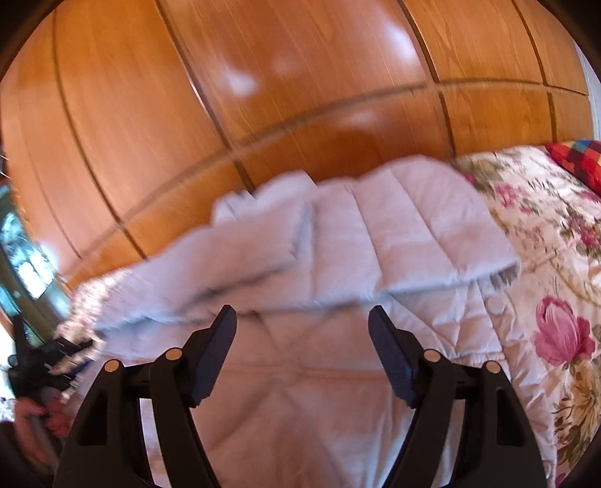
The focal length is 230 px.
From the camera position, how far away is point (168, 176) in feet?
1.35

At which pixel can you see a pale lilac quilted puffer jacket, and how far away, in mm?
(338, 368), 116 mm

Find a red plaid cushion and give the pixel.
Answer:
[579, 161]

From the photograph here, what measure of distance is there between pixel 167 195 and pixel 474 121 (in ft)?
2.15

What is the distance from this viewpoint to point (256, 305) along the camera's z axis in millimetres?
178

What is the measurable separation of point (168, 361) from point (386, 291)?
127 millimetres

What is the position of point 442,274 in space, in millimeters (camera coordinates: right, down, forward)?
(91, 15, 129)

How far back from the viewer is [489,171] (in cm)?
24.2

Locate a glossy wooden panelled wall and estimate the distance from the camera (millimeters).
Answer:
(282, 94), 320 millimeters

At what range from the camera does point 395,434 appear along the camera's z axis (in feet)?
0.23

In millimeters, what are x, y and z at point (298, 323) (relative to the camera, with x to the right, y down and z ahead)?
(-1, 51, 156)

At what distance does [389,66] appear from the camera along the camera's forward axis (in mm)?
273

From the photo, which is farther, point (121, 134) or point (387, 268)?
point (121, 134)

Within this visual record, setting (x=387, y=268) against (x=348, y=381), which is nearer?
(x=348, y=381)

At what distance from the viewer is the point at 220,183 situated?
418mm

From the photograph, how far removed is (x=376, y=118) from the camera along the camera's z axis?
0.33 metres

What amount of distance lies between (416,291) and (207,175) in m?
0.41

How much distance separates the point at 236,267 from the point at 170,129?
0.35 m

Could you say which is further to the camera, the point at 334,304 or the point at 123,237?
the point at 123,237

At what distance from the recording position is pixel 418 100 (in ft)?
0.99
